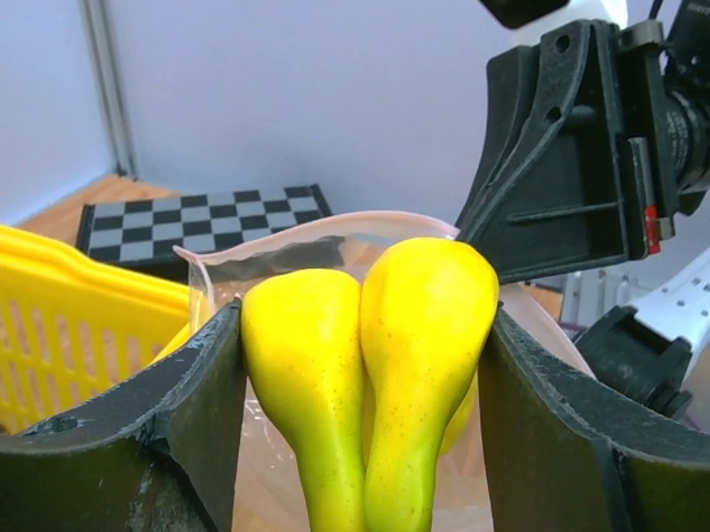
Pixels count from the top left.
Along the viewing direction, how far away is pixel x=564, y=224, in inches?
8.9 in

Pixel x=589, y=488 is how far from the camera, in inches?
2.7 in

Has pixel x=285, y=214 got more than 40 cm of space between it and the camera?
yes

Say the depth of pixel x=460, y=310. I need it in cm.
11.6 cm

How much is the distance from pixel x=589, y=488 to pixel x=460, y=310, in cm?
5.1 cm

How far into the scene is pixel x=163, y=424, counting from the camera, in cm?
7.7 cm

